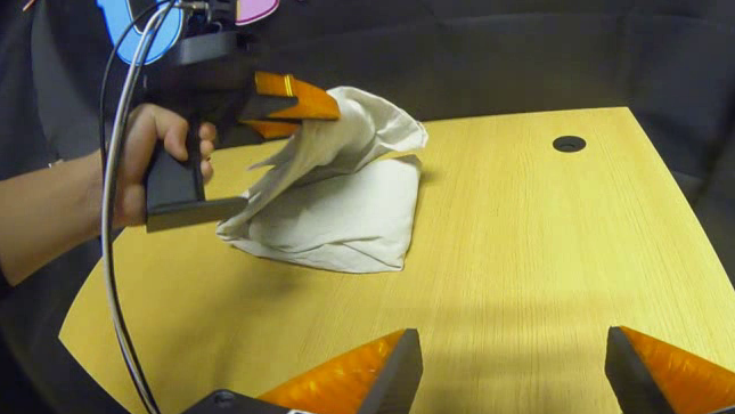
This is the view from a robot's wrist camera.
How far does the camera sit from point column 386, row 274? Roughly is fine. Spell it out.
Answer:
Four hundred thirty millimetres.
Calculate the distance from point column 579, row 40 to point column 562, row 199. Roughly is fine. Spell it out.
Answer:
Three hundred twenty-four millimetres.
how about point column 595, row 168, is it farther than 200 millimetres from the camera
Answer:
Yes.
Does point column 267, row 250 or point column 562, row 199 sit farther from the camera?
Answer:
Point column 267, row 250.
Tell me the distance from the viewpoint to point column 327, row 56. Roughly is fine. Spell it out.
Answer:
Six hundred forty-five millimetres.
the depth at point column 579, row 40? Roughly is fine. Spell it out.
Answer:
Four hundred seventy-two millimetres.
